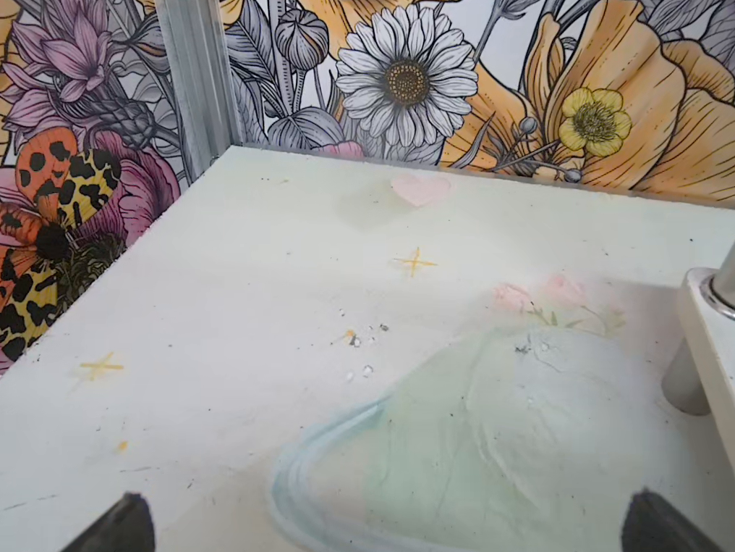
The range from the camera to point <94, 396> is 0.264 m.
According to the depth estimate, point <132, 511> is 0.093 m from the camera.
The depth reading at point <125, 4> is 0.375 m.
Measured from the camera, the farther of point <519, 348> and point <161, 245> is point <161, 245>.
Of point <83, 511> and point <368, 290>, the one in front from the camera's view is point <83, 511>.
